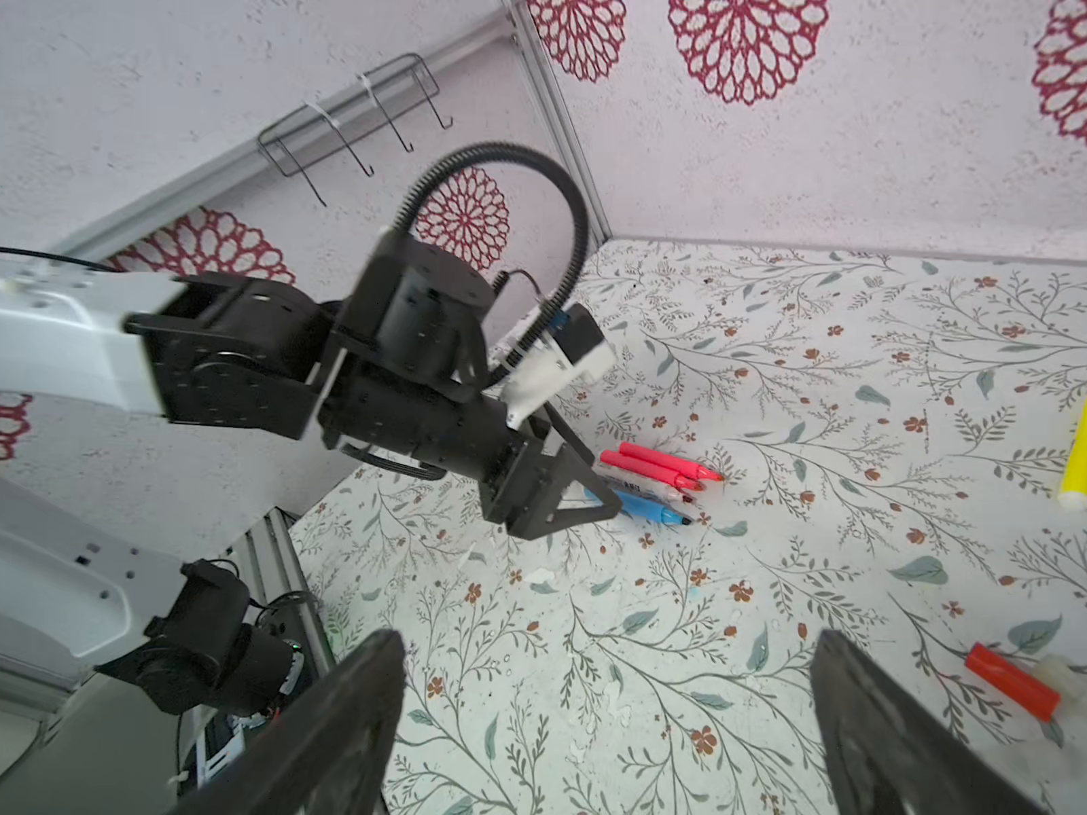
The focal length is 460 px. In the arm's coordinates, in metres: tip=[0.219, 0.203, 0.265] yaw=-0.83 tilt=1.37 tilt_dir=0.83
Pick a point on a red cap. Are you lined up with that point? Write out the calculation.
Red cap: at (1013, 681)
Spot straight below the gripper: below the picture
Offset right in the picture: about 0.140 m
Offset up in the picture: about 0.055 m
Picture right, in the arm's axes = (cos(yaw), sin(yaw)) = (cos(-0.83), sin(-0.83)) = (0.675, -0.738)
Picture up, in the arm's axes = (-sin(yaw), cos(yaw)) = (0.738, 0.675)
Move = offset right * picture right + offset up * picture up = 0.140 * (0.675, -0.738) + 0.055 * (0.738, 0.675) = (0.135, -0.066) m
Target = tip + move = (0.219, 0.203) + (0.135, -0.066) = (0.354, 0.137) m
Length of the move = sqrt(0.135^2 + (-0.066)^2) = 0.150 m
Lined up (within 0.02 m)? 0.150 >= 0.02, so no
